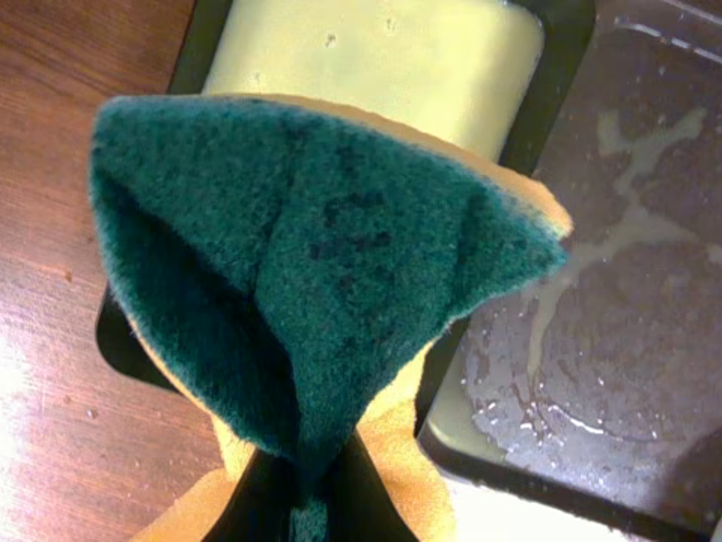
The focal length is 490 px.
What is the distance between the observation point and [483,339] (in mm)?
314

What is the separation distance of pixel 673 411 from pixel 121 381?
35.6 cm

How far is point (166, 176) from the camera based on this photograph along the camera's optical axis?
76mm

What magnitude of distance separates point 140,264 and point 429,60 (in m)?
0.248

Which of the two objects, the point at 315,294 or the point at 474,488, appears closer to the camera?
the point at 315,294

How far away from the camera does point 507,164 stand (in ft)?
0.939

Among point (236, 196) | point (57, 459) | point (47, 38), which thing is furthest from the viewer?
point (57, 459)

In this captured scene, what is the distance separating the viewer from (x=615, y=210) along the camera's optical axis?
12.16 inches

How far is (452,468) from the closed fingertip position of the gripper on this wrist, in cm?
25.5

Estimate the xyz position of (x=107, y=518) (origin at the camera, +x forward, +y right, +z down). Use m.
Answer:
(0.308, -0.169, 0.165)

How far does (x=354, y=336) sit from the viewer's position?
81mm

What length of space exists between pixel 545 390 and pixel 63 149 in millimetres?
331

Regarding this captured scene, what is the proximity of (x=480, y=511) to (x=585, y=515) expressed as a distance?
7.2cm

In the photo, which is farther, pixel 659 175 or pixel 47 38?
pixel 659 175

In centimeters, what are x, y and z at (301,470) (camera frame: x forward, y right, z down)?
(7.2, -0.9, 3.0)

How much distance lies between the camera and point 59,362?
0.288 metres

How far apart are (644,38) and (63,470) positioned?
17.44 inches

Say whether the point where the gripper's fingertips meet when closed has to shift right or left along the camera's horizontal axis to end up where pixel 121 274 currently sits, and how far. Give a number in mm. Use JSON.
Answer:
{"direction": "left", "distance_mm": 29}

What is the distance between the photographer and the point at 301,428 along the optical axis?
0.083 metres

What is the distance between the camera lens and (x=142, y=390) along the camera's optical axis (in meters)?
0.297

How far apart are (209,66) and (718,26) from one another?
11.48 inches

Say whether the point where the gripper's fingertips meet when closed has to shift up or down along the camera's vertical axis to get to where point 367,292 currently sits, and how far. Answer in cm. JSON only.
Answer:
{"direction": "up", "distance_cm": 3.0}

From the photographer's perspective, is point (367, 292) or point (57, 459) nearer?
point (367, 292)

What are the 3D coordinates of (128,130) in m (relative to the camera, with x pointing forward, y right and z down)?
(0.075, -0.037, -0.022)

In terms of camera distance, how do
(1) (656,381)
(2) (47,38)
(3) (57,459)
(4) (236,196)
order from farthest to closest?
(1) (656,381), (3) (57,459), (2) (47,38), (4) (236,196)

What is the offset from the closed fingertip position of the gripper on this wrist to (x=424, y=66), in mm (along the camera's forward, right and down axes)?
(187, 46, -150)

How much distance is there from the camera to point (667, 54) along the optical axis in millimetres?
298
